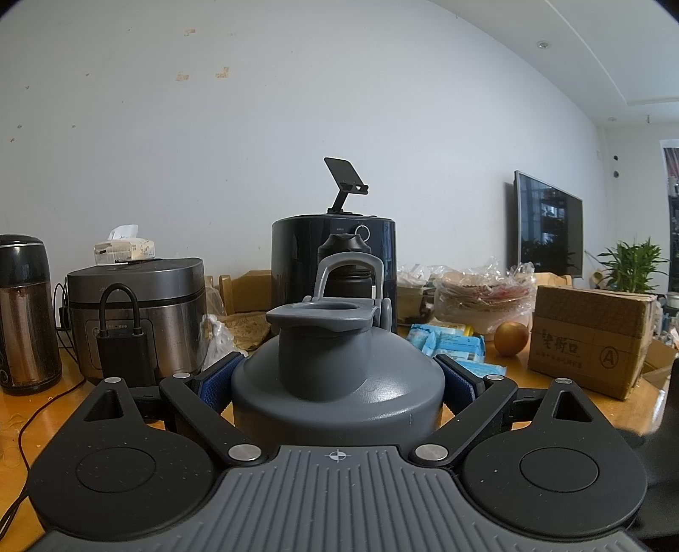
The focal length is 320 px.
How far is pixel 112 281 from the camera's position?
1.213ft

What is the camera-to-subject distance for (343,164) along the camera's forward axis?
66.3 centimetres

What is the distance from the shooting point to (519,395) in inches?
3.46

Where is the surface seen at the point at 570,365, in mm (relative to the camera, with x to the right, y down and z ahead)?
(423, 143, 445)

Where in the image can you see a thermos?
(23, 314)

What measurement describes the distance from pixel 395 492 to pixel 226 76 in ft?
3.81

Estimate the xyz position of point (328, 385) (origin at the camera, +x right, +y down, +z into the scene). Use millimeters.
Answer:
(-3, 31, 94)

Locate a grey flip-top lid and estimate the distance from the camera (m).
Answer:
(335, 382), 0.094 m

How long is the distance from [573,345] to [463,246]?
0.96 metres

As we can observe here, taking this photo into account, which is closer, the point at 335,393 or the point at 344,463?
the point at 344,463

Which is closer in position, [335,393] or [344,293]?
[335,393]

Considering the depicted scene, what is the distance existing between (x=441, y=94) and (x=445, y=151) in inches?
11.50

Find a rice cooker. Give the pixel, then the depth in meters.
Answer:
(177, 325), 0.436 meters

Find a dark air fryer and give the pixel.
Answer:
(296, 258)

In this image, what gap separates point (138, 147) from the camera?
0.77 metres

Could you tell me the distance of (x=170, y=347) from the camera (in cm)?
42.9

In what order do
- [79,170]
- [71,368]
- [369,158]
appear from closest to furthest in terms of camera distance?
[71,368], [79,170], [369,158]

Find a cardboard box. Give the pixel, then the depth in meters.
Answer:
(590, 340), 0.411 meters

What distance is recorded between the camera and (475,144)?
52.07 inches

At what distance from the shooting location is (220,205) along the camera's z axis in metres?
0.91

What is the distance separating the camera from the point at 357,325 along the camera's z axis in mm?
92

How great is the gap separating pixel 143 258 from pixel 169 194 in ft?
1.34

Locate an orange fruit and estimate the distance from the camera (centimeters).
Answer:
(512, 338), 60.2 centimeters
